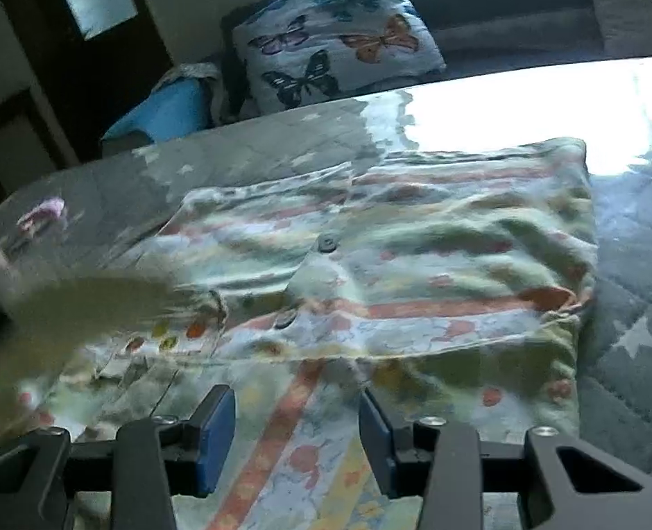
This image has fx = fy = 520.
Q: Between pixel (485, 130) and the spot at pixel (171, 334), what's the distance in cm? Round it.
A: 29
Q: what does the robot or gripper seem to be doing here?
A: probably handling or folding a garment
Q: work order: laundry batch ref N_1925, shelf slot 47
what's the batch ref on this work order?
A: the batch ref is N_1925.
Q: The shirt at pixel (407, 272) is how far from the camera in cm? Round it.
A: 29
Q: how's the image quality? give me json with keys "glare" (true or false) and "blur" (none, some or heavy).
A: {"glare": true, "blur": "some"}
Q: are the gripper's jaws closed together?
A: no, they're apart
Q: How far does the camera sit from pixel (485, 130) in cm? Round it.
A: 41
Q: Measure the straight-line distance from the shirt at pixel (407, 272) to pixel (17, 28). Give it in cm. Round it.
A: 284
